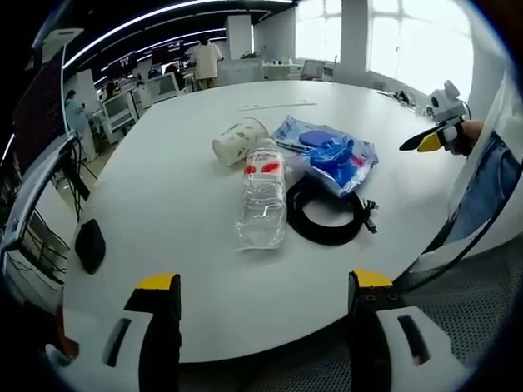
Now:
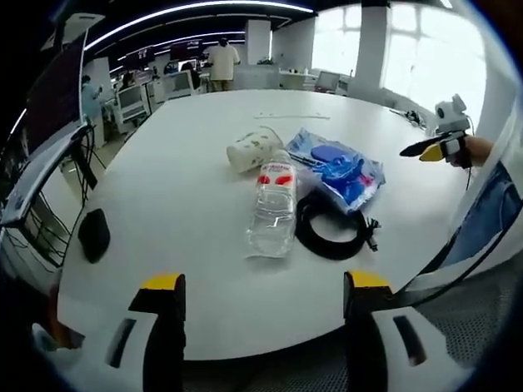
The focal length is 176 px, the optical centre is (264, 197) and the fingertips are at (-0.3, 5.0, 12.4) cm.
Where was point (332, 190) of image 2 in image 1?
[323, 174]
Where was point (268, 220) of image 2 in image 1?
[257, 209]
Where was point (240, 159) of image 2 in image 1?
[226, 152]
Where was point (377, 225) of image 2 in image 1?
[374, 205]
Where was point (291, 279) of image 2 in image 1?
[286, 270]
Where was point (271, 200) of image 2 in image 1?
[258, 189]
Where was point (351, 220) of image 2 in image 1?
[345, 203]
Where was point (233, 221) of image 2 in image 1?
[224, 216]
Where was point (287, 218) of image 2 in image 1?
[277, 206]
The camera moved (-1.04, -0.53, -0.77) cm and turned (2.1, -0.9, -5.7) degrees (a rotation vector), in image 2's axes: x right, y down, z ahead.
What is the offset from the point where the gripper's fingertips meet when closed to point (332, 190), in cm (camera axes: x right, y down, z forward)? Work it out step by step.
In image 1: (323, 174)
Lens distortion: small
With the camera's turn undone = (323, 174) rotated by (-2.1, 0.9, 5.7) degrees = (328, 187)
Parallax in x = 328 − 332 = -4 px, too small to triangulate
Depth by eye ≈ 21.2 cm
Right of the camera ≈ 8.7 cm
Down from the camera ≈ -0.9 cm
From the fingertips = (right, down, depth) − fingertips = (8.7, -0.9, 21.2) − (-0.3, 5.0, 12.4) = (9.0, -5.9, 8.8) cm
Between the fingers? no
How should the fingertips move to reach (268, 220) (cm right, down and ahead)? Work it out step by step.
In image 1: (257, 209)
Lens distortion: small
With the camera's turn undone = (257, 209) rotated by (-2.1, 0.9, 5.7) degrees = (258, 215)
Parallax in x = 258 − 268 = -10 px
Pixels from centre = 258 − 264 = -6 px
Depth = (focal length × move right − pixels from centre × move ahead) ÷ parallax = (176 × (-1.04) − (-6) × (-0.77)) ÷ (-10) = (-183.04 − 4.62) ÷ (-10) = -187.66 ÷ (-10) = 18.8 cm
Right of the camera = (x − centre x) × depth ÷ focal length = (268 − 264) × 18.8 ÷ 176 = 0.4 cm
Down from the camera = (y − centre y) × depth ÷ focal length = (220 − 197) × 18.8 ÷ 176 = 2.5 cm
From the fingertips = (right, down, depth) − fingertips = (0.4, 2.5, 18.8) − (-0.3, 5.0, 12.4) = (0.7, -2.5, 6.4) cm
Between the fingers? no
